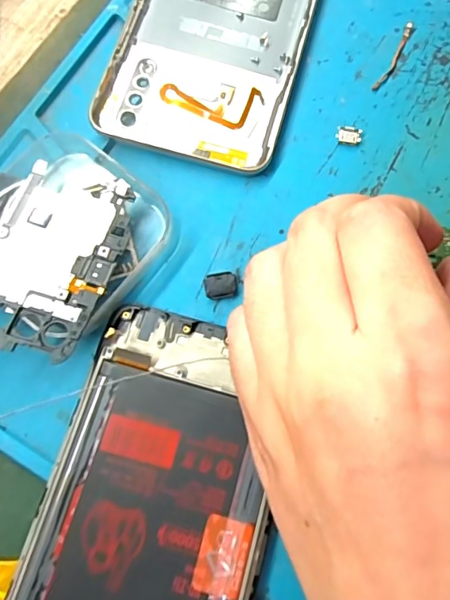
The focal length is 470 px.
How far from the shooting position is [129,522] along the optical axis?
0.167m

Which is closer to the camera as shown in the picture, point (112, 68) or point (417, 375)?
point (417, 375)

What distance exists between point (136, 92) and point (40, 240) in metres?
0.074

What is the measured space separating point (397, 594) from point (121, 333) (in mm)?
115

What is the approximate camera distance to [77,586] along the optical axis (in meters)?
0.166

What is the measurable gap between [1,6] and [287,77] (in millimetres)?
147

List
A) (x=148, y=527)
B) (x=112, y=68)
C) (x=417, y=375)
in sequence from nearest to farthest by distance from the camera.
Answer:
(x=417, y=375)
(x=148, y=527)
(x=112, y=68)

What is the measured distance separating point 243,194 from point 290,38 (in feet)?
0.251

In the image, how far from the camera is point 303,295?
0.417 ft

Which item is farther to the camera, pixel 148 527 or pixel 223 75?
pixel 223 75

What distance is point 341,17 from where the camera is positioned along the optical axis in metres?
0.191

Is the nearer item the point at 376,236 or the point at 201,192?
the point at 376,236

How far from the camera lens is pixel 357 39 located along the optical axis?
0.619ft

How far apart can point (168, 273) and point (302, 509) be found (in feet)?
0.309

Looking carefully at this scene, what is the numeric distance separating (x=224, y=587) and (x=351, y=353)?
0.092 m

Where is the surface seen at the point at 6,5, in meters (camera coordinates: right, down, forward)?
(-0.106, -0.144, 0.218)

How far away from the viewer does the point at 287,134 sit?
0.187m

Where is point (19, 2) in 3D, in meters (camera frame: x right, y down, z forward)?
(-0.099, -0.145, 0.217)

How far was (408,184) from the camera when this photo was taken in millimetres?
179

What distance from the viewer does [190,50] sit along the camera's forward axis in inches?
7.56

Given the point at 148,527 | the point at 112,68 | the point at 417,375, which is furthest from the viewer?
the point at 112,68

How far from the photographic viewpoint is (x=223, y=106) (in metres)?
0.189

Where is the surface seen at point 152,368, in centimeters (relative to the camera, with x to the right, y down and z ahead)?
(-2.4, 2.2, 17.6)
